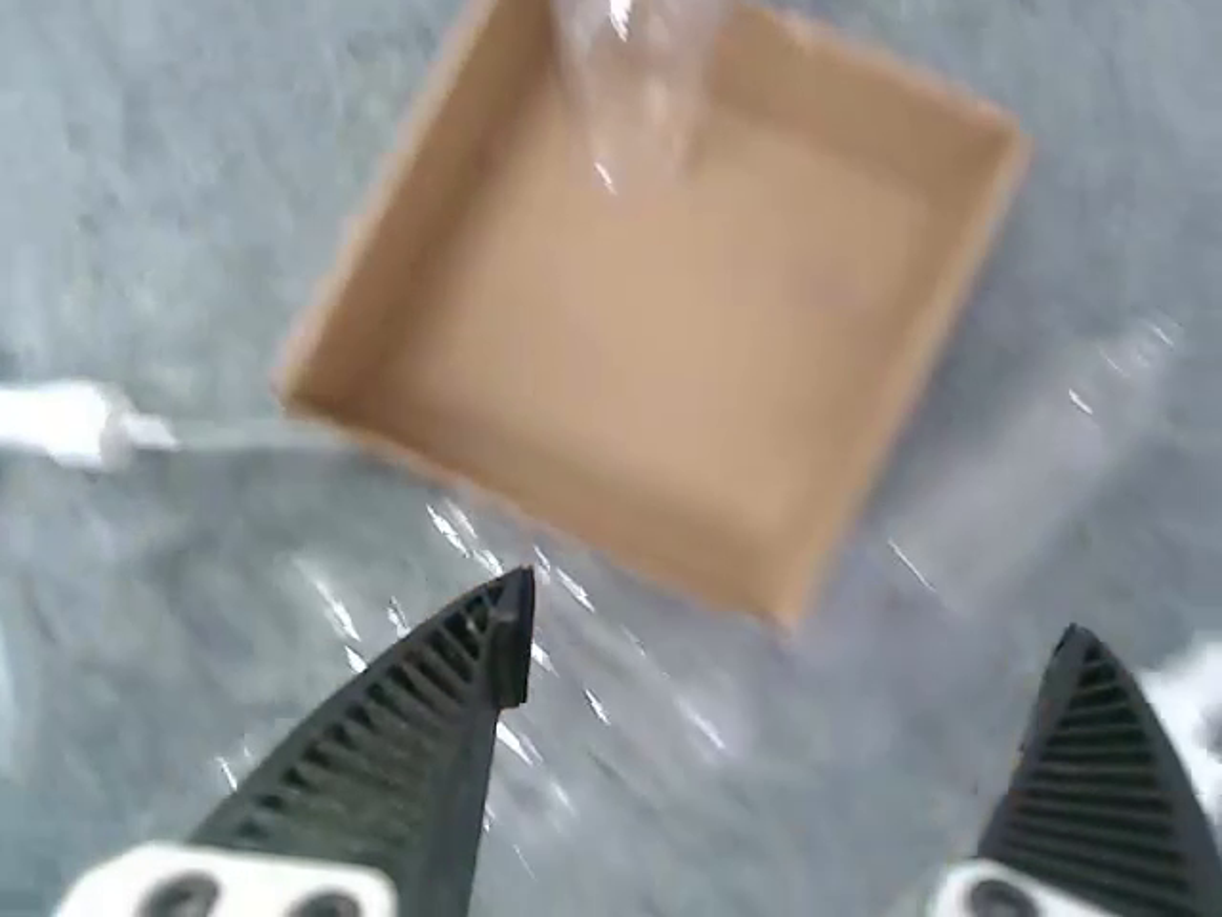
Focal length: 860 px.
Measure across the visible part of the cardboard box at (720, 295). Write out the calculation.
True size ≈ 18.9 cm
Edges: (404, 146), (919, 389)
Apparent size = √((919 − 404)² + (389 − 146)²) = 569 px
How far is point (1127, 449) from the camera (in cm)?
34.0
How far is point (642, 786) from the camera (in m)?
0.305
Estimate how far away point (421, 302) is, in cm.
34.0
